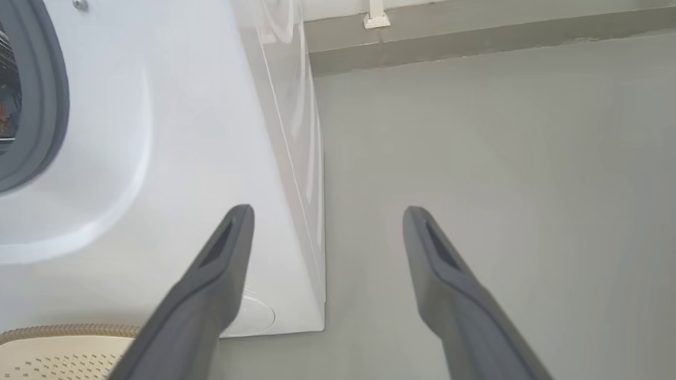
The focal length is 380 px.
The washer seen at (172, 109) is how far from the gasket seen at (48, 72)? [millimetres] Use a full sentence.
Measured in 3D, the distance from the gasket seen at (48, 72) to the washer seen at (172, 109) is 92 mm.
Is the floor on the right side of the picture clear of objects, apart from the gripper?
Yes, that part of the floor is bare.
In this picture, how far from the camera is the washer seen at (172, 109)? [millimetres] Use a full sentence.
In camera coordinates, the washer seen at (172, 109) has a depth of 248 mm.
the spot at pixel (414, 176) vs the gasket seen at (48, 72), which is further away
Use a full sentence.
Between the gasket seen at (48, 72) and the spot at pixel (414, 176), the one that lies farther from the camera is the spot at pixel (414, 176).
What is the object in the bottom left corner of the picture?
It is a beige basket with small holes in it.
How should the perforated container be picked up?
Grip it by its rim.
